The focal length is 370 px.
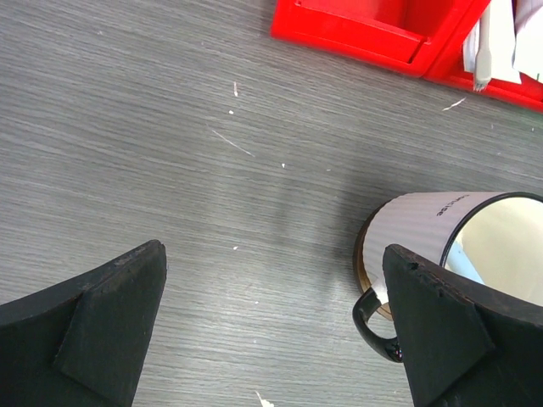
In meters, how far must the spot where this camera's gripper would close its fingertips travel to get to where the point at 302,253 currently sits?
0.14

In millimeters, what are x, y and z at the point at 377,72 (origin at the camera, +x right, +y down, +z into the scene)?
(87, -107, 296)

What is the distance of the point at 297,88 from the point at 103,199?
0.543 feet

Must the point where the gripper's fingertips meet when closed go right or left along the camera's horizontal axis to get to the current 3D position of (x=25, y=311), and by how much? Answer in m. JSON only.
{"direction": "left", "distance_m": 0.052}

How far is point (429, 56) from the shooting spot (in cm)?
26.0

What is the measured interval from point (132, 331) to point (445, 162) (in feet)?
0.93

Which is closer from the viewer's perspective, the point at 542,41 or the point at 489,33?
the point at 489,33

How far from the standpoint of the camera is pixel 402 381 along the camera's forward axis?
30.6 centimetres

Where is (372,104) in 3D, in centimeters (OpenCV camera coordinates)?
(8.3, -8.0, 29.6)

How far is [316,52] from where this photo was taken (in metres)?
0.29

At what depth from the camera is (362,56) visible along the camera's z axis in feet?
0.87

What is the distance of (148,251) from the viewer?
0.427 ft

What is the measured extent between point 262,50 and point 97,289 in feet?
0.77

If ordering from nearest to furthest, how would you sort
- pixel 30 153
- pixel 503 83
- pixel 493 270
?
pixel 493 270 → pixel 30 153 → pixel 503 83

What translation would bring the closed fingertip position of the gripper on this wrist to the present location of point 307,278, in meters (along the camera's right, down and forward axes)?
(0.028, 0.041, 0.140)

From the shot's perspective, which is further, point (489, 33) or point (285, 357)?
point (285, 357)

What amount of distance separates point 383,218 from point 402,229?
32 millimetres

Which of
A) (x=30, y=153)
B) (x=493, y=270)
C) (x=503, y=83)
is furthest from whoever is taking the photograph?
(x=503, y=83)

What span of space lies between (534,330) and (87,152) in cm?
26.9

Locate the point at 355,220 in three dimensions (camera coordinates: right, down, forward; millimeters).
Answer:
(69, 14, 296)

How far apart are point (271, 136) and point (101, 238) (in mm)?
144

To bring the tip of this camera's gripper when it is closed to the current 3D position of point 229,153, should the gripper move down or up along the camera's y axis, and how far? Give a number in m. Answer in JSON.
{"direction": "up", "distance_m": 0.056}

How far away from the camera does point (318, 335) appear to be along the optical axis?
29.2cm

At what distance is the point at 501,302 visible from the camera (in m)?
0.08

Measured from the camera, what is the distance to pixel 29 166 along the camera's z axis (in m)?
0.25

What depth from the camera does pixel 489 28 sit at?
24.7 cm
